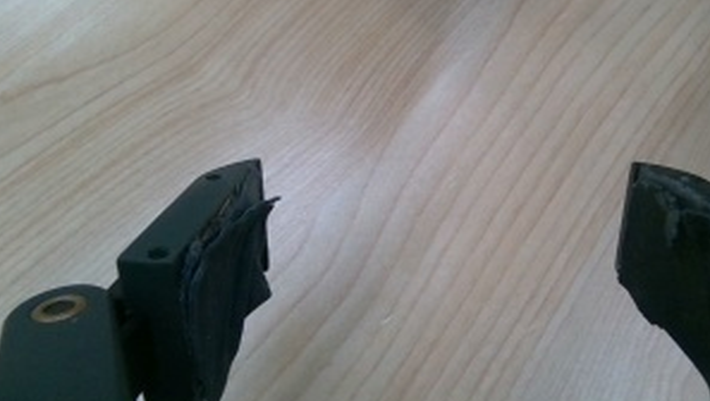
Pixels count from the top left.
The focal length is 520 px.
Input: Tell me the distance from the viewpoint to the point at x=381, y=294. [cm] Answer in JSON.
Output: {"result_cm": 15.2}
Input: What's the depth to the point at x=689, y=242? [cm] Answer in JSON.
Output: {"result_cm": 7.5}
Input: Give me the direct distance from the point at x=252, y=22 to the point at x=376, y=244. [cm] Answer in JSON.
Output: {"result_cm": 8.8}
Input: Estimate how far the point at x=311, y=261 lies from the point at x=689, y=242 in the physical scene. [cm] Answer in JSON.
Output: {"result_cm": 10.1}
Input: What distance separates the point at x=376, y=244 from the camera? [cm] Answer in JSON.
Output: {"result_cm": 15.7}
